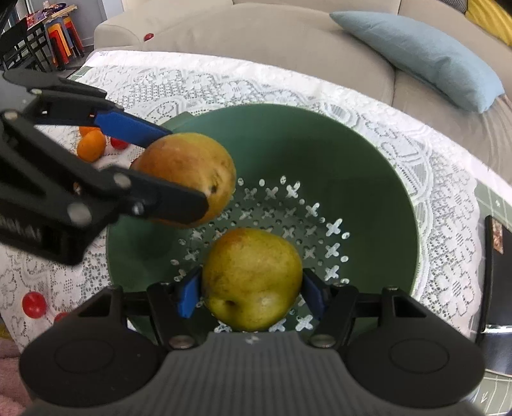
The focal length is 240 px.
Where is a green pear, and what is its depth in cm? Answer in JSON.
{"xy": [251, 283], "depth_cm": 11.0}
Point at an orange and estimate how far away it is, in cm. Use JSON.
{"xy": [91, 146], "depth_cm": 25.1}
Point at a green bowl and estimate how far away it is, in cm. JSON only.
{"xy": [328, 175], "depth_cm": 20.3}
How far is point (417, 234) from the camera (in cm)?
12.4
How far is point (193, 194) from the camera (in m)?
0.108
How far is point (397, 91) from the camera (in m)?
0.404
